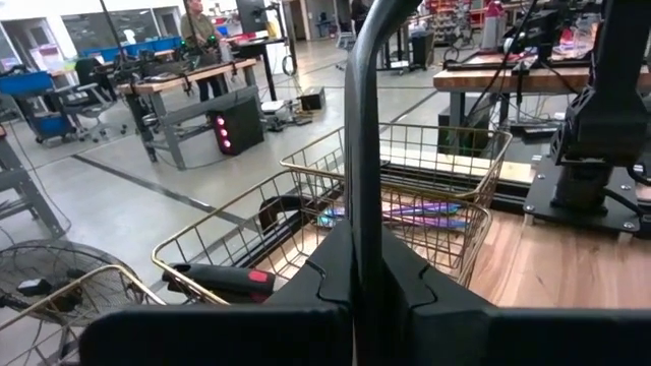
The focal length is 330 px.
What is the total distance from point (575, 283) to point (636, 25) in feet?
0.938

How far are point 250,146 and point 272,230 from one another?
321.8 centimetres

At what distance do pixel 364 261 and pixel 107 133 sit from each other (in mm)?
5685

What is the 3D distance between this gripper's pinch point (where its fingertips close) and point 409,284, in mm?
44

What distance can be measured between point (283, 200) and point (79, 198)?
3240 mm

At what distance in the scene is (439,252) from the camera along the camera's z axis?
1.527ft

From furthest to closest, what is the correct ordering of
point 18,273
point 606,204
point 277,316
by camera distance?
point 18,273, point 606,204, point 277,316

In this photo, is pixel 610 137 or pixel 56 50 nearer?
pixel 610 137

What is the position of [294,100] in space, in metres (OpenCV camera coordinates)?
(-0.436, -1.125, 4.320)

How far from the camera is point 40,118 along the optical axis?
4.042 metres

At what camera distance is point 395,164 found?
2.246ft

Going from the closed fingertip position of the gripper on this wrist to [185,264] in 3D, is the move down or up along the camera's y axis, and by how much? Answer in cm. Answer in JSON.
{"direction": "down", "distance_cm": 6.6}

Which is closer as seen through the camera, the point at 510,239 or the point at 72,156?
the point at 510,239

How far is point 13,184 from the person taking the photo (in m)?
2.158

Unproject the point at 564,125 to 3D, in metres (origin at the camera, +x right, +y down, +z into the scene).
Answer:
(0.305, -0.078, 0.421)

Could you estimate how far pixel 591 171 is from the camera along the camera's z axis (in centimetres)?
42.8

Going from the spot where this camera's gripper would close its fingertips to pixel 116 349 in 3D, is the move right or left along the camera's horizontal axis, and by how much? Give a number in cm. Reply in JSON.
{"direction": "left", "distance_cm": 3.3}

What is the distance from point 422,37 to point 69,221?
4.775 m

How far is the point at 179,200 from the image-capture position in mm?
2658

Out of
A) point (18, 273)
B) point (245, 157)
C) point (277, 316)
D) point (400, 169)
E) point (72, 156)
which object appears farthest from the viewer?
point (72, 156)

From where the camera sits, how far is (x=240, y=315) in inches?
1.37

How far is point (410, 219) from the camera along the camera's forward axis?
0.533 metres

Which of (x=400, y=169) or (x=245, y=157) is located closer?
(x=400, y=169)

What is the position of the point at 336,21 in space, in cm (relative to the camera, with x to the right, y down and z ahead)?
(14.7, -285.6, 570.5)

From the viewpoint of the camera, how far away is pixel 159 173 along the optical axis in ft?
10.799

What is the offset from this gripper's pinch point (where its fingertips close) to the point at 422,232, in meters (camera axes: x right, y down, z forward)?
(0.137, 0.053, 0.402)

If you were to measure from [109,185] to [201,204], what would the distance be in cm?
133.9
